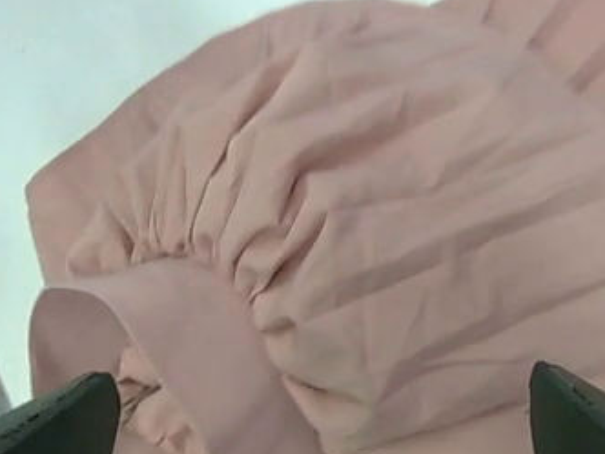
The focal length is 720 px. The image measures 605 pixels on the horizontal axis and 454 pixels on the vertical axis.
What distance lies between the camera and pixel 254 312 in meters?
0.260

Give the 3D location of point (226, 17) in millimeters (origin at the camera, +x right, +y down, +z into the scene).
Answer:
(-39, -108, 386)

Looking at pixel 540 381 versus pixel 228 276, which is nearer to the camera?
pixel 540 381

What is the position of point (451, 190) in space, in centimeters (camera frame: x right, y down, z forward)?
(5.1, -1.2, 24.5)

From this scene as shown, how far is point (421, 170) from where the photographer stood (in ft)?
0.819

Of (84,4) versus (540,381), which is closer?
(540,381)

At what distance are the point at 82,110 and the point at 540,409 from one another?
0.342m

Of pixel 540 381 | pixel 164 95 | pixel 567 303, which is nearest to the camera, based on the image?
pixel 540 381

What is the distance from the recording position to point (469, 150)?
0.813ft

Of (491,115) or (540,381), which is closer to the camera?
(540,381)

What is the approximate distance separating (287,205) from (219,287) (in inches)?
1.67

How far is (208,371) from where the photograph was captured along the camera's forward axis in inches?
9.87

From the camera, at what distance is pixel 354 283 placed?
0.776 ft

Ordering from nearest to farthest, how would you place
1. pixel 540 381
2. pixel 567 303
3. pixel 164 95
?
pixel 540 381 → pixel 567 303 → pixel 164 95

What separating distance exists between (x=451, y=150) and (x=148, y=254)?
0.401 feet

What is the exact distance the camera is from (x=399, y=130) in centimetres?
25.7

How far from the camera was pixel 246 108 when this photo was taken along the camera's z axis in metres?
0.261

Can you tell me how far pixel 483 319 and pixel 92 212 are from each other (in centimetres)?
24.1

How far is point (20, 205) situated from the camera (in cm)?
42.0

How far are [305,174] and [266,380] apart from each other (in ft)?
0.253

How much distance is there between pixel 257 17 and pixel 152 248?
15.3cm

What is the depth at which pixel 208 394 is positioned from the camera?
9.80 inches

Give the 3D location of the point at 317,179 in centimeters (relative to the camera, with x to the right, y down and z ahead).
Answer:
(0.5, -1.6, 24.6)
